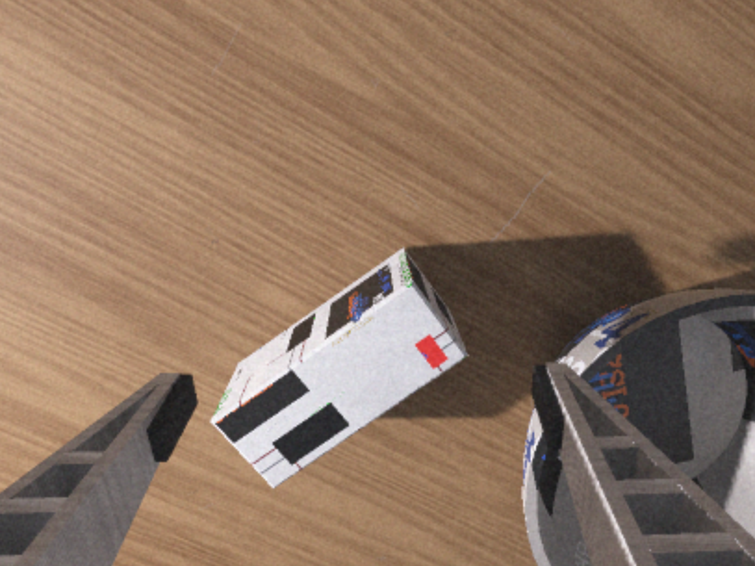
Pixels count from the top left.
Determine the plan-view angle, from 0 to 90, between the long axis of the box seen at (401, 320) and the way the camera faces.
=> ~58 degrees
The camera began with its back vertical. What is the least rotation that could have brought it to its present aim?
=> ~72 degrees
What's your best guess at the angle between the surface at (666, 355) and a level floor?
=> ~0 degrees
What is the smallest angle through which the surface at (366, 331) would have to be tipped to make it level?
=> ~1 degree
